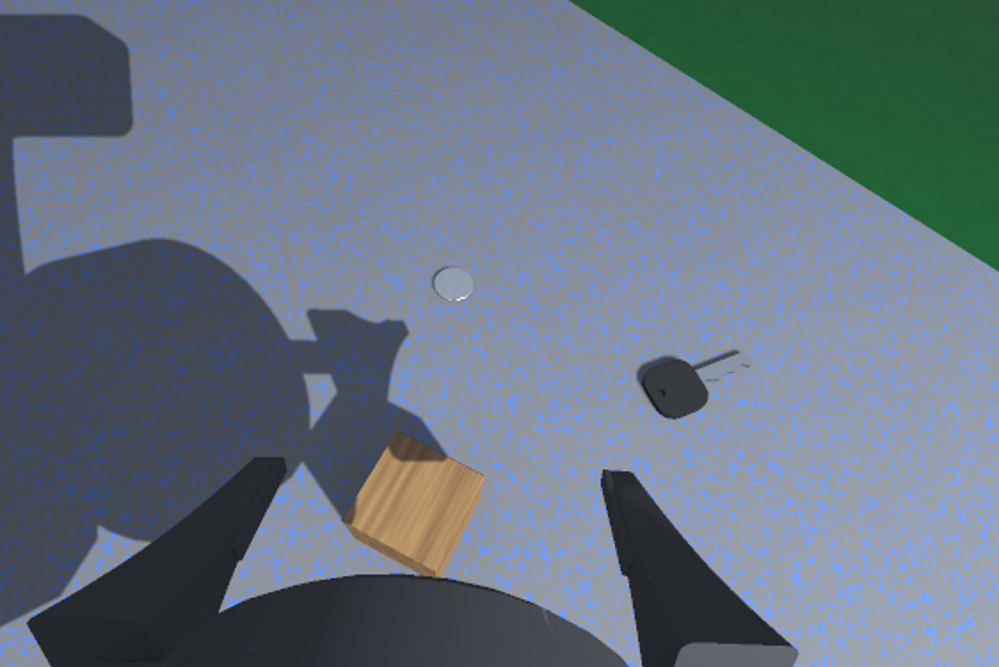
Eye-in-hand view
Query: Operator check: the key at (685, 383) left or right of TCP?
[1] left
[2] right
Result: [2]
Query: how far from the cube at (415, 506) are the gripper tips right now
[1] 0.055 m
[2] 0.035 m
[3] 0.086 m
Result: [1]
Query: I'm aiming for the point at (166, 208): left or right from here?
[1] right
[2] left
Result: [2]
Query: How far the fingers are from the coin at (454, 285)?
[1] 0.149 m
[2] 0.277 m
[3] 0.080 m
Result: [1]
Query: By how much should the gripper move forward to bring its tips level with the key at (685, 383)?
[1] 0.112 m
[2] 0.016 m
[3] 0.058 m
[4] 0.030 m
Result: [1]
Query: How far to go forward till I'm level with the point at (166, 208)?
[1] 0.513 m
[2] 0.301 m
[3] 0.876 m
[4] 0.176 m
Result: [4]
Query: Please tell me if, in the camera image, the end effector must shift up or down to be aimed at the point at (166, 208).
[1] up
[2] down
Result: [1]
